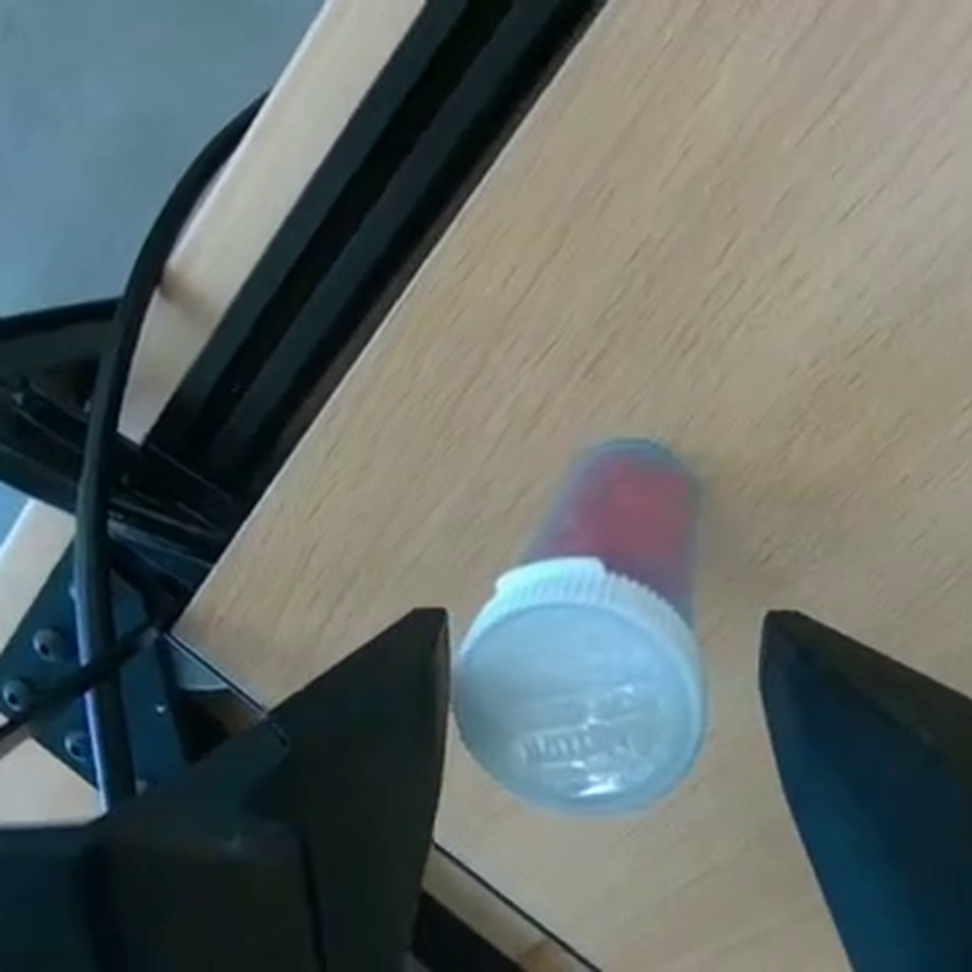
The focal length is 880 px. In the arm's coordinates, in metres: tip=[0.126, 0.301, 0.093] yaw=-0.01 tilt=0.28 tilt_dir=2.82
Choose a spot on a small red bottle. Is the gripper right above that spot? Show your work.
Small red bottle: pixel (587, 649)
Where the gripper would land: (610, 646)
Error right in the picture ≈ 0.001 m
Error up in the picture ≈ 0.009 m
Picture right, in the arm's axes = (cos(yaw), sin(yaw)) = (cos(-0.01), sin(-0.01)) = (1.000, -0.010)
Picture up, in the arm's axes = (-sin(yaw), cos(yaw)) = (0.010, 1.000)
Move = error right × picture right + error up × picture up = 0.001 × (1.000, -0.010) + 0.009 × (0.010, 1.000) = (0.001, 0.009) m
Target = tip + move = (0.126, 0.301) + (0.001, 0.009) = (0.127, 0.310) m
Distance to move = √(0.001² + 0.009²) = 0.009 m
Lined up (within 0.02 m)? 0.009 < 0.02, so yes
